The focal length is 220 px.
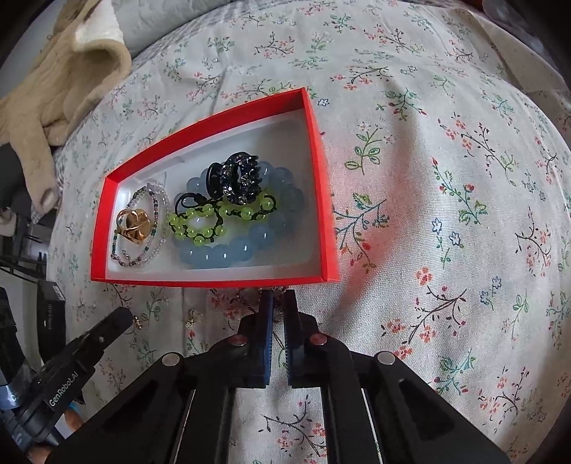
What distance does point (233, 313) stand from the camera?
13.6 cm

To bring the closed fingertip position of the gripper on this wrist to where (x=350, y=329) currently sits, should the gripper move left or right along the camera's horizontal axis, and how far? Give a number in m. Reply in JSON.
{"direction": "right", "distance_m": 0.038}

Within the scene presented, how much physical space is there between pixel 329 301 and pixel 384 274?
35mm

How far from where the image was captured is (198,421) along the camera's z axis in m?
0.04

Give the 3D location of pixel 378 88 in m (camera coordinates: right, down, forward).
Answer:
(0.084, -0.130, 0.139)

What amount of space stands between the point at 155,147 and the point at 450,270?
207 mm

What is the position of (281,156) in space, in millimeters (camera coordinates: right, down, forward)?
(1, -42, 103)

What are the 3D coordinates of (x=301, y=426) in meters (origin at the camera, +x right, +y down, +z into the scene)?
(0.014, 0.118, 0.103)

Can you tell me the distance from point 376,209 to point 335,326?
0.242 feet

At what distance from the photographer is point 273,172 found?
101 millimetres

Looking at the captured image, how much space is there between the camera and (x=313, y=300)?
125mm

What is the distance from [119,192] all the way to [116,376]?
0.666 feet

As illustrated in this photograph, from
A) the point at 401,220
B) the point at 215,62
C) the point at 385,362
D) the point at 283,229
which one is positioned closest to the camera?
the point at 385,362

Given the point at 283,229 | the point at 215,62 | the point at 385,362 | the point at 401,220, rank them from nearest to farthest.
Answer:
the point at 385,362, the point at 283,229, the point at 401,220, the point at 215,62

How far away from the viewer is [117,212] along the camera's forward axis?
15.3 centimetres

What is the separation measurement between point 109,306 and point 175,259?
6.08 inches

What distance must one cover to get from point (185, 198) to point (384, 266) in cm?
11.5

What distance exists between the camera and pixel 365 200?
129mm

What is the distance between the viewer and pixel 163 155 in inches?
5.26

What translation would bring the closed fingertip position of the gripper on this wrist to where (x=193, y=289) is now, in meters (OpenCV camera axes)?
(-0.067, 0.000, 0.028)

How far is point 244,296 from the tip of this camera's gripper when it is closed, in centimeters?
2.5

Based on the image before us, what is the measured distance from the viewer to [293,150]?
3.93 inches

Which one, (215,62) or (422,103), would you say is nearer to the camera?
(422,103)

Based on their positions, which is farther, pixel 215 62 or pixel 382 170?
pixel 215 62

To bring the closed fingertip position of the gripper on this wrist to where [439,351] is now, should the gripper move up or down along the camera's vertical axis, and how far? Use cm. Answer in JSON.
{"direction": "down", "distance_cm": 2.9}

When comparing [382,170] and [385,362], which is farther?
[382,170]

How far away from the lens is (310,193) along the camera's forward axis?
0.300ft
